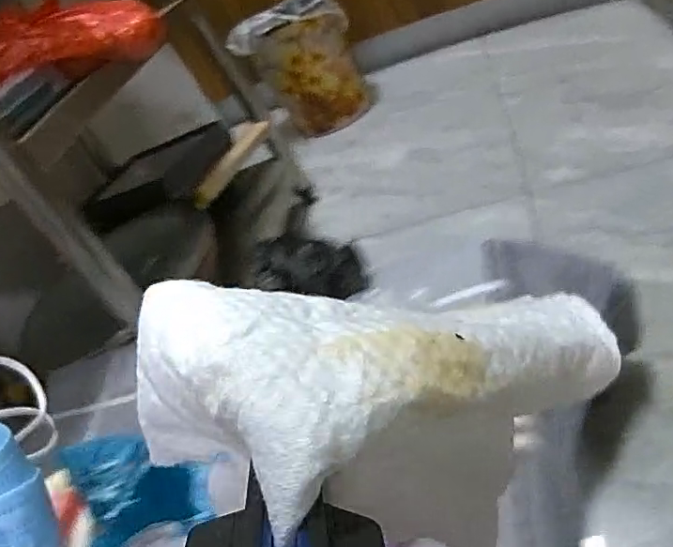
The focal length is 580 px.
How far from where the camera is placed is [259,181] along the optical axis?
1.03 meters

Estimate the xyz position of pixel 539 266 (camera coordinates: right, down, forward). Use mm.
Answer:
(168, -8, 459)

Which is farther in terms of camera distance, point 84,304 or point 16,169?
point 84,304

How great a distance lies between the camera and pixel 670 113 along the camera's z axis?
85.1 cm

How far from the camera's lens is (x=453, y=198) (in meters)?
0.94

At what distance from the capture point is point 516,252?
1.499 feet

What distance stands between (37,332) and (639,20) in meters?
1.40

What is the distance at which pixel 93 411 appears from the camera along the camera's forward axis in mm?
525

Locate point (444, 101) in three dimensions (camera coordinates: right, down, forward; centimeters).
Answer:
(23.9, -37.8, 121.7)

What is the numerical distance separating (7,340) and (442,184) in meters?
0.78

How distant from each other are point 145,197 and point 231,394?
2.764 ft

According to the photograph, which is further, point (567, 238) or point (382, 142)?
point (382, 142)

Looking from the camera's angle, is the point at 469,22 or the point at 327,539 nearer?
the point at 327,539

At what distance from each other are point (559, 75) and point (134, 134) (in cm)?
94.5

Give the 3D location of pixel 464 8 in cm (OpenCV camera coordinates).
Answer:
(33.9, -68.9, 136.7)

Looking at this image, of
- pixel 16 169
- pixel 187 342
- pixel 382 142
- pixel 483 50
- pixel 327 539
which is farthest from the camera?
pixel 483 50

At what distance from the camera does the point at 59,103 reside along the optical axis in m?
0.55

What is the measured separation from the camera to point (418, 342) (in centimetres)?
11.7

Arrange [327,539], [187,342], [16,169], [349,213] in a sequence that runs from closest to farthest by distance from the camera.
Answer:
1. [327,539]
2. [187,342]
3. [16,169]
4. [349,213]

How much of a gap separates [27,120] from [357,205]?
64.1 centimetres

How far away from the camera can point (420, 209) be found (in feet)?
3.15

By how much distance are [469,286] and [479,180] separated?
56.6 centimetres

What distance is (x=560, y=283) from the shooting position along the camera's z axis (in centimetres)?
46.0
